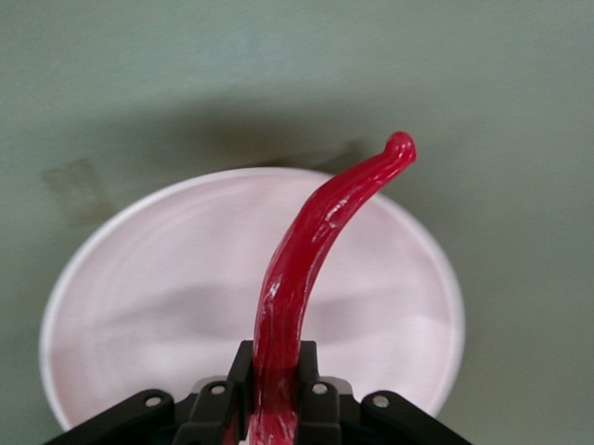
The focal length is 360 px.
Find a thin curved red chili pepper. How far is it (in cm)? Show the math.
Location: (298, 259)
Edge pixels: (250, 424), (364, 161)
Size in the image = sqrt((364 - 250)**2 + (424 - 161)**2) = 287 px
Real size ~ 10.9 cm
Distance from the camera = focal length * real size / size in the image = 360 * 10.9 / 287 = 13.7 cm
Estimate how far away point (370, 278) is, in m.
0.19
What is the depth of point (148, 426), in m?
0.10
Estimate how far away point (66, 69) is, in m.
0.15
